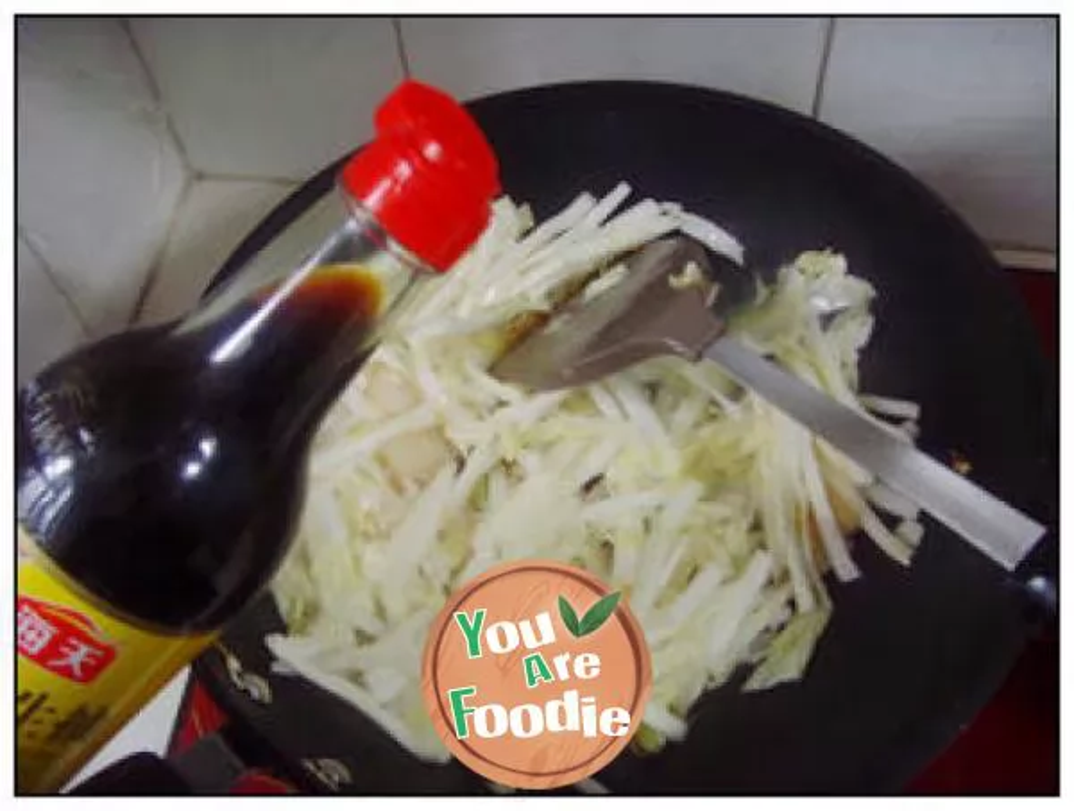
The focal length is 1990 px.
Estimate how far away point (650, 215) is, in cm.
65.7
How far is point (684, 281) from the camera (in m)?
0.656
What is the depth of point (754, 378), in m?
0.657
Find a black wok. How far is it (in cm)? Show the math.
Pixel: (913, 355)
Edge pixels: (698, 792), (835, 133)
Apparent span = sqrt((835 - 698)**2 + (792 - 133)**2) = 673 px
Real span ~ 23.0 cm
Depth = focal length * real span / apparent span = 1990 * 23.0 / 673 = 68.0 cm
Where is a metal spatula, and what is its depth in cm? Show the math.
Pixel: (697, 335)
Edge pixels: (573, 303), (1040, 534)
Apparent span = sqrt((1040 - 573)**2 + (534 - 303)**2) = 521 px
Real span ~ 17.1 cm
Depth = focal length * real span / apparent span = 1990 * 17.1 / 521 = 65.3 cm
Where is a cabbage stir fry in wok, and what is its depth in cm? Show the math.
Pixel: (584, 475)
Edge pixels: (299, 534), (917, 410)
Apparent span = sqrt((917 - 299)**2 + (534 - 410)**2) = 630 px
Real span ~ 20.3 cm
Depth = focal length * real span / apparent span = 1990 * 20.3 / 630 = 64.1 cm
